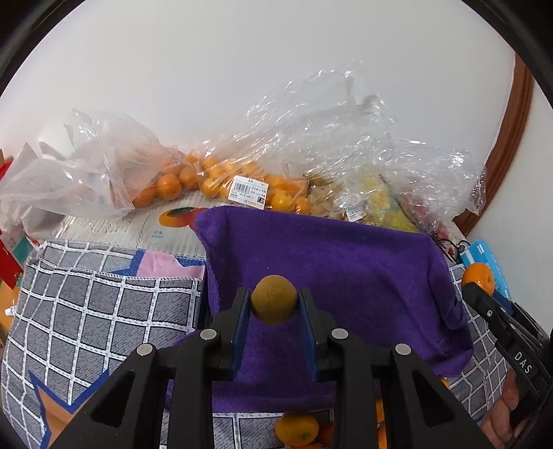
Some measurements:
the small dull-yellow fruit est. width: 28 millimetres
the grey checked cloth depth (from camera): 162 millimetres
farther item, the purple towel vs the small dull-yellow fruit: the purple towel
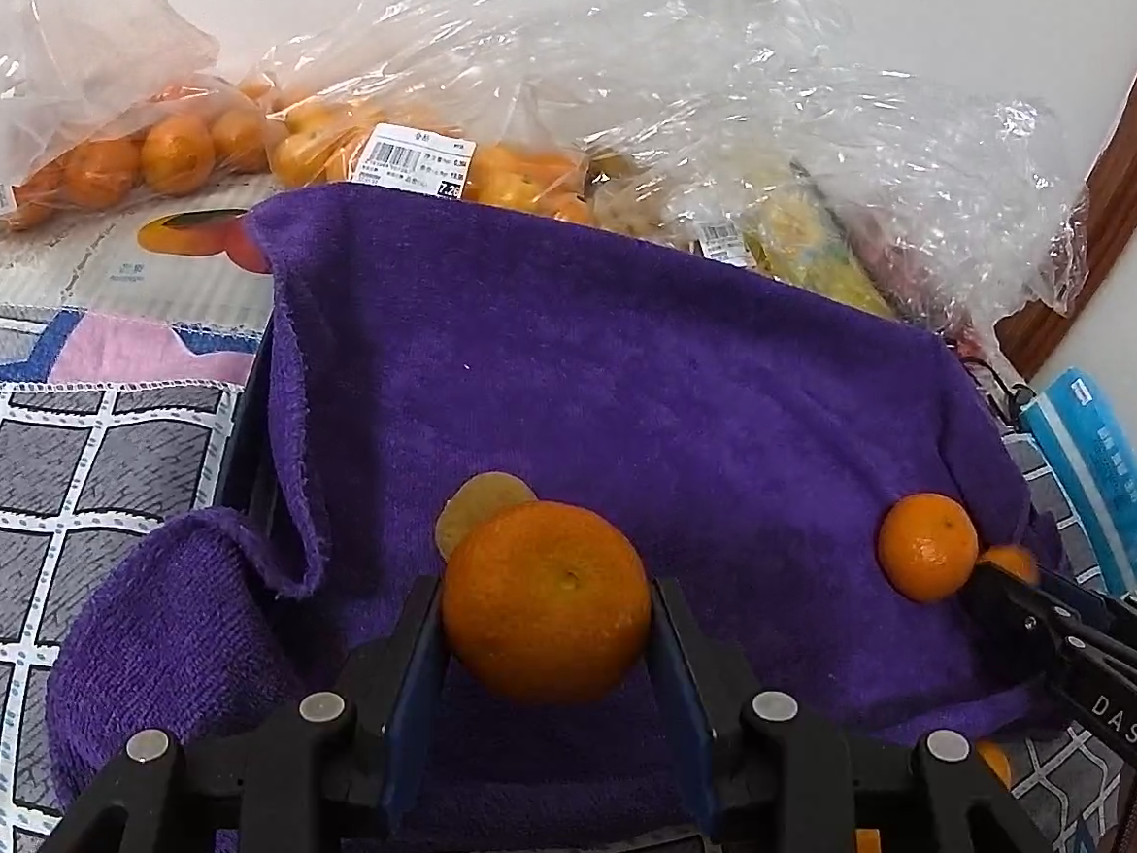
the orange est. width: 38 millimetres
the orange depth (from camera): 98 millimetres
